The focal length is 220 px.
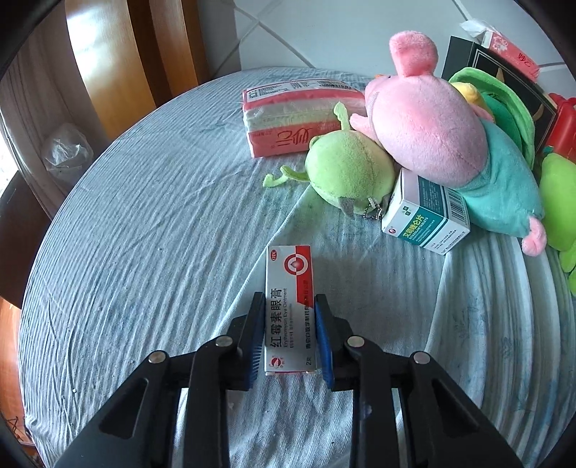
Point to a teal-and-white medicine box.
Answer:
(425, 219)

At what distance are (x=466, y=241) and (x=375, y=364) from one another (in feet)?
0.516

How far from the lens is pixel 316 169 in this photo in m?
0.145

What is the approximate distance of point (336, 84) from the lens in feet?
0.573

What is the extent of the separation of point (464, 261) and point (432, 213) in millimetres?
64

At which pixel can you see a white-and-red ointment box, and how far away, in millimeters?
(289, 288), 113 millimeters

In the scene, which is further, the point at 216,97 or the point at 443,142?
the point at 216,97

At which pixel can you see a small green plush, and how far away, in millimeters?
(347, 172), 133 millimeters

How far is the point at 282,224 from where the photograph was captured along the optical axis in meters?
0.159

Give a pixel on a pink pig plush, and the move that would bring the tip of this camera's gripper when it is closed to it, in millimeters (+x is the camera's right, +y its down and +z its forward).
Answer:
[425,119], offset (75, -103, -41)

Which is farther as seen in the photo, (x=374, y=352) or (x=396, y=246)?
(x=396, y=246)

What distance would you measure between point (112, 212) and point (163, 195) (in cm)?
6.8

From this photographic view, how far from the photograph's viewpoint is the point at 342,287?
0.135m

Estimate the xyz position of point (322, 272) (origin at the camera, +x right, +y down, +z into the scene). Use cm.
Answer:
(2.2, 1.8, 14.0)

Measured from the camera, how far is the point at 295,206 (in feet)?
0.532

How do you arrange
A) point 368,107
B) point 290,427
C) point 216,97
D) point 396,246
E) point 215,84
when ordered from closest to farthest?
point 290,427 → point 368,107 → point 396,246 → point 216,97 → point 215,84

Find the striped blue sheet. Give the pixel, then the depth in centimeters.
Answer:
(162, 234), 16.0 centimeters

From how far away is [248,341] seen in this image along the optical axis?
0.079 meters

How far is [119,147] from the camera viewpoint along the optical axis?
9.95 inches

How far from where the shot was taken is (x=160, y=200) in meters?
0.181

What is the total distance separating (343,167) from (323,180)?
0.017 meters

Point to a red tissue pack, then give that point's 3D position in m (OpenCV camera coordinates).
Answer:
(288, 119), at (0.000, -0.107, 0.169)

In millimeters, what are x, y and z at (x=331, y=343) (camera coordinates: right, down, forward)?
(17, 38, 78)
